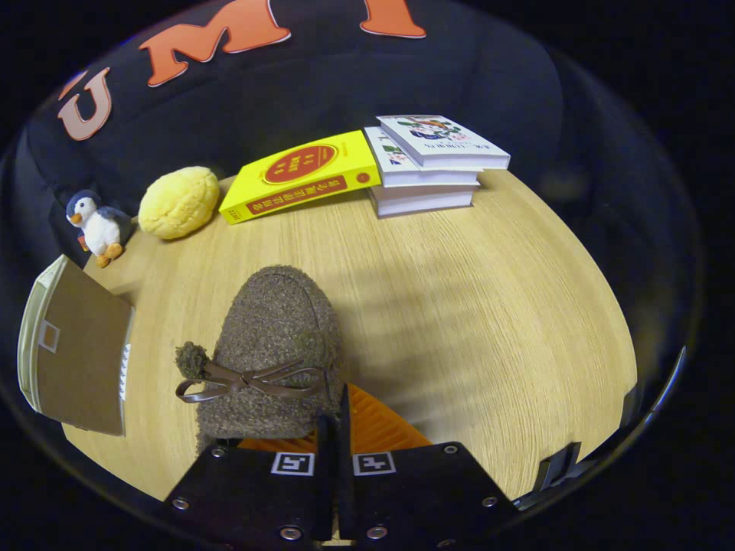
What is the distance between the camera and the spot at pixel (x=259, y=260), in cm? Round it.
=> Approx. 32 centimeters
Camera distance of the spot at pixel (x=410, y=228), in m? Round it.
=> Approx. 0.33 meters
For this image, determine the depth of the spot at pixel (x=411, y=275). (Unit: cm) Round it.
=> Approx. 28 centimeters
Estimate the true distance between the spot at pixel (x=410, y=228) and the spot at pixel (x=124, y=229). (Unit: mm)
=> Approx. 650 millimeters
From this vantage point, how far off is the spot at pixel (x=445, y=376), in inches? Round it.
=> Approx. 8 inches
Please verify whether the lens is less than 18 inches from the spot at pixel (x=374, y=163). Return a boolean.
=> True
